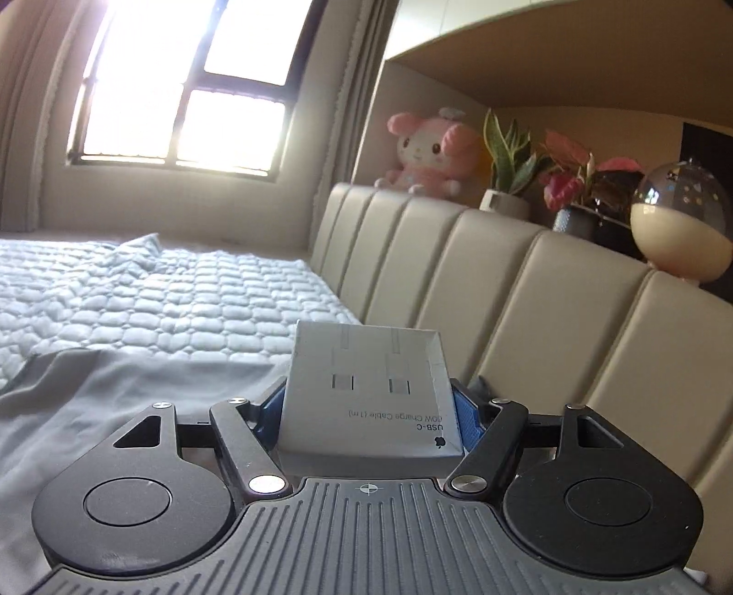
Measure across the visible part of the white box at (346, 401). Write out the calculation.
Real size ~ 6.2 cm
Opposite edges: (284, 397), (454, 410)
Size in the image = sqrt((454 - 284)**2 + (410 - 397)**2) = 170 px
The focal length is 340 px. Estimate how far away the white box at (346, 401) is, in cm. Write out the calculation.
Distance from the camera = focal length * real size / size in the image = 340 * 6.2 / 170 = 12.4 cm
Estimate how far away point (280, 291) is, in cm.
92.6
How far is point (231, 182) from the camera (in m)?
1.827
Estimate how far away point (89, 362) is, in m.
0.366
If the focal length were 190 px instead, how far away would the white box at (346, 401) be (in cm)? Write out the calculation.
Distance from the camera = focal length * real size / size in the image = 190 * 6.2 / 170 = 6.9 cm
